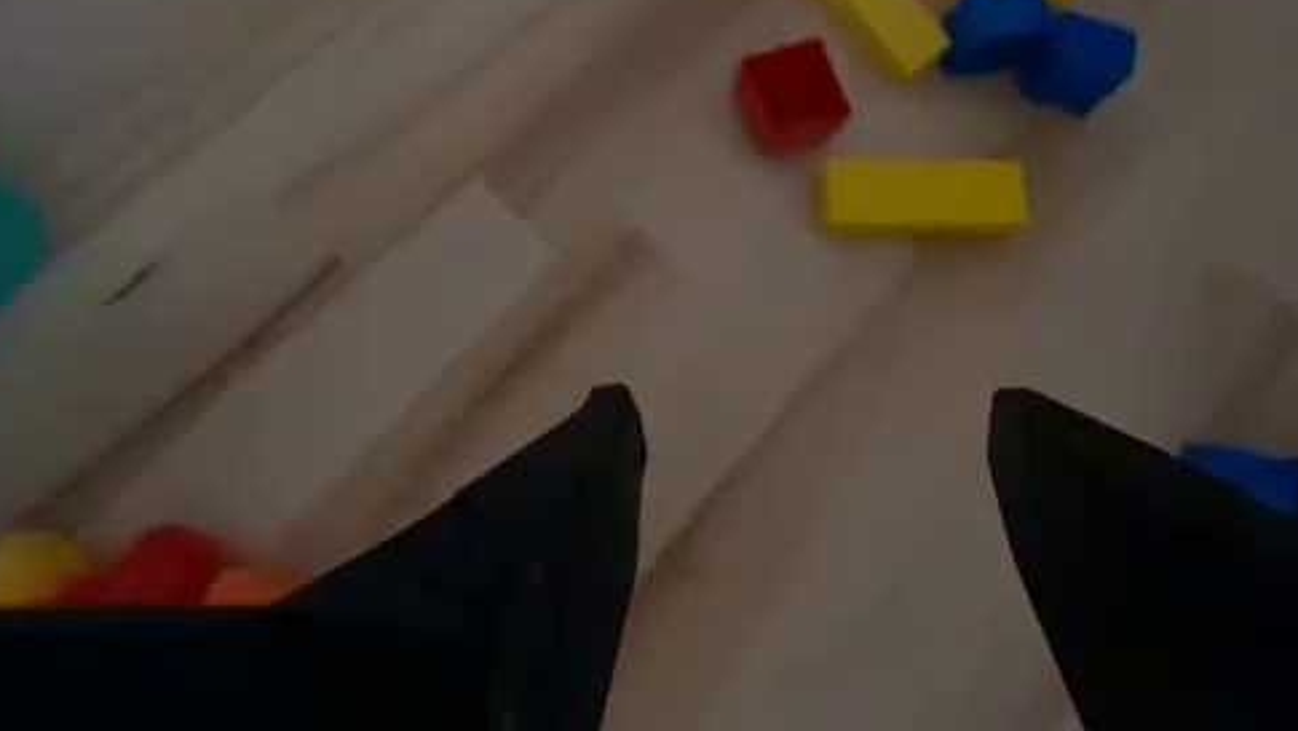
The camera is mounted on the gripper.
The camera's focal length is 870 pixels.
With only rightward moves allowed in the camera's view, which of the small red plastic cube at x=790, y=100 or the square blue block at x=1256, y=464 should be moved to close the gap between them? -> The small red plastic cube.
Listing them right to left as the camera sees them, which should I name first, the square blue block at x=1256, y=464 or the small red plastic cube at x=790, y=100? -> The square blue block.
